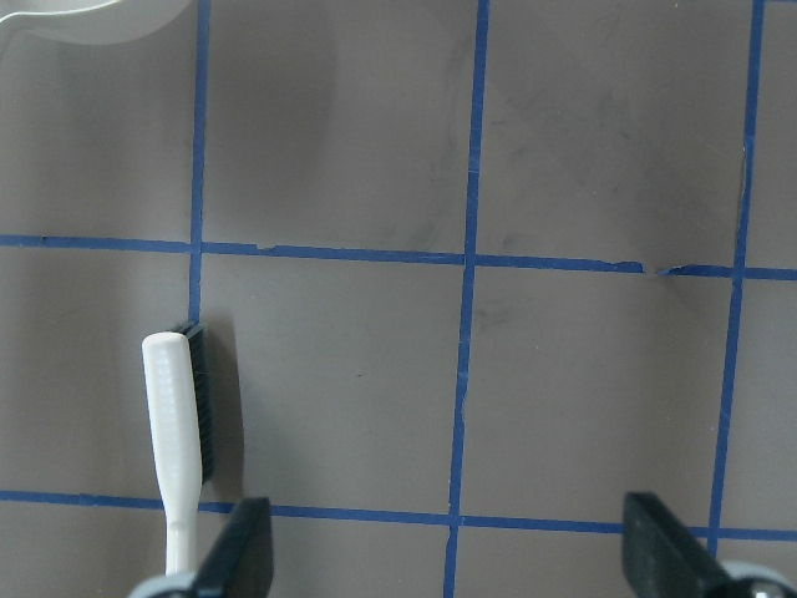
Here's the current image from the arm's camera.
- the white brush seen at x=167, y=355 span: 19.9 centimetres
- width across the white brush seen at x=167, y=355: 3.5 centimetres
- distance camera to the white brush seen at x=167, y=355: 46.4 centimetres
